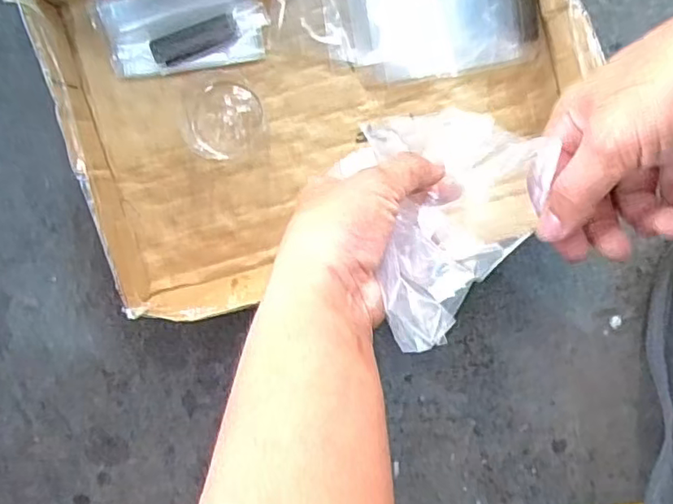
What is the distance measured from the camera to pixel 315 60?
43.0 cm

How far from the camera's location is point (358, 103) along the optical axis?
437mm

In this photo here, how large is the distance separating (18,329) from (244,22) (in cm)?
30.1

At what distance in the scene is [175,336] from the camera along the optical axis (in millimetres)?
471

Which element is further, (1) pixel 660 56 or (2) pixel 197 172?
(2) pixel 197 172

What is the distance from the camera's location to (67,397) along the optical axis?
19.12 inches

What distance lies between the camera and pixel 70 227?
1.511 feet

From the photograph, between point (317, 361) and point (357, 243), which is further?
point (357, 243)

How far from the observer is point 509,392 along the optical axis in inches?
18.92

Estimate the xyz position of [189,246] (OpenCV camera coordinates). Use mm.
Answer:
(-113, -4, 454)

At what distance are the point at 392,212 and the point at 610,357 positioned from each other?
0.27 meters

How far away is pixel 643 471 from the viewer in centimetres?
48.6

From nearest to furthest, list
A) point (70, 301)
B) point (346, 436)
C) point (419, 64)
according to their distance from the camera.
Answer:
point (346, 436) → point (419, 64) → point (70, 301)

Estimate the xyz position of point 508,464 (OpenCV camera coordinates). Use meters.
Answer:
(0.143, 0.177, 0.490)

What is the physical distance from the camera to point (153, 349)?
0.48m

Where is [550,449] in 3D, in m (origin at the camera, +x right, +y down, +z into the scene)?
(0.178, 0.165, 0.489)

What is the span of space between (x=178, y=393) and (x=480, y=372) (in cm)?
24.8

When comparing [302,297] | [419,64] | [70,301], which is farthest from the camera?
[70,301]

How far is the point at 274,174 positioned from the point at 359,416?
23.8 cm

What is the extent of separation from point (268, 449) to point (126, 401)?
29.1 cm

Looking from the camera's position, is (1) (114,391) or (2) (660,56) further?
(1) (114,391)

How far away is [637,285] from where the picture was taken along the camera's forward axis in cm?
46.3

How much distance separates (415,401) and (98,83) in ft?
1.14
